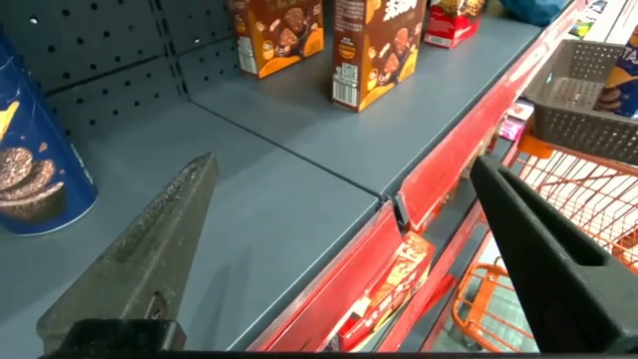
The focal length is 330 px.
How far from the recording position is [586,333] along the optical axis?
7.2 centimetres

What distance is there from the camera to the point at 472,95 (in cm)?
39.5

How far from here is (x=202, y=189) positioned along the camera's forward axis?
11.0 cm

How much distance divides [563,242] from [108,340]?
108mm

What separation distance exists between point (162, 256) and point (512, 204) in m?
0.100

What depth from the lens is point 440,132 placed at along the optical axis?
339 millimetres

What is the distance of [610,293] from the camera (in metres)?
0.071

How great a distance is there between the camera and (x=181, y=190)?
0.333ft

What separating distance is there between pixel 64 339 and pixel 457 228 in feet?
2.677

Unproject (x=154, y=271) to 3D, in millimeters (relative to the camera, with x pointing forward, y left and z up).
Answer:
(78, 39, -21)

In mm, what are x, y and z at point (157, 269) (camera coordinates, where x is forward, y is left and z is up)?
(79, 39, -21)

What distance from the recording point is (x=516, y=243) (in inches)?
3.81

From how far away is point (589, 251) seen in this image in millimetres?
82

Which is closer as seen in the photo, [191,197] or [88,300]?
[88,300]

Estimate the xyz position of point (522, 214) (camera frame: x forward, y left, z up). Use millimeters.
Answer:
(95, -59, -9)

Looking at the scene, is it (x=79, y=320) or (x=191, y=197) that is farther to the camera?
(x=191, y=197)

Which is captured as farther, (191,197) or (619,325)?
(191,197)

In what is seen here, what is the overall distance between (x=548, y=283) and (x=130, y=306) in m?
0.099

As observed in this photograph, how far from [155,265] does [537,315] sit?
9.9cm

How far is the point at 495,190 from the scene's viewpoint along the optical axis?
0.109 m
